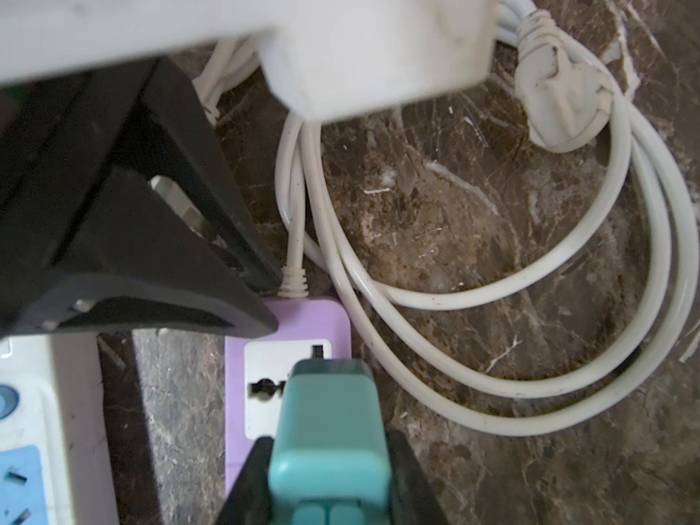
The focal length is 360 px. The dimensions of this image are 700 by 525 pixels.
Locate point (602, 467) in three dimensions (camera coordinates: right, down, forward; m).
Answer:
(0.115, 0.088, 0.176)

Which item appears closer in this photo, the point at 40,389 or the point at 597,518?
the point at 40,389

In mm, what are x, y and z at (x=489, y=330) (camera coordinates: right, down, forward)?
(65, 30, 175)

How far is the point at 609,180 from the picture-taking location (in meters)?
0.158

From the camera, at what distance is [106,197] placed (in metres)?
0.067

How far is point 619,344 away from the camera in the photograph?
170 mm

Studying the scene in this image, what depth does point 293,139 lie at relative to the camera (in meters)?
0.156

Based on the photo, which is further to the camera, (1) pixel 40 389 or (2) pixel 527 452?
(2) pixel 527 452

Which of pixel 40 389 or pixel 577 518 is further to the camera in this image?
pixel 577 518

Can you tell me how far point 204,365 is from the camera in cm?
16.5

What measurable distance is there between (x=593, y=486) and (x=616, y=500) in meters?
0.012

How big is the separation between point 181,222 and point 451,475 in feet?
0.518

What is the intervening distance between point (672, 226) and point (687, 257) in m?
0.015

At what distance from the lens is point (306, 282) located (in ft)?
0.556

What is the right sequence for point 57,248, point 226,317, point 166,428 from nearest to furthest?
1. point 57,248
2. point 226,317
3. point 166,428

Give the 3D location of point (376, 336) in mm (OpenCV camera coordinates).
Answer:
(11, 29, 156)

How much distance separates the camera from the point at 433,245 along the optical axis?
0.575 feet

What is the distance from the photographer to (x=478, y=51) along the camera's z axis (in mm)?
42

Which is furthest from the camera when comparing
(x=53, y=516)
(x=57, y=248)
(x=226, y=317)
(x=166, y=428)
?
(x=166, y=428)

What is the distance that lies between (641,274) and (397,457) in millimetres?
165

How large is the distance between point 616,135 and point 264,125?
157mm

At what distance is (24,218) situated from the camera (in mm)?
55

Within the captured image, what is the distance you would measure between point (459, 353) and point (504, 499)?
64 millimetres
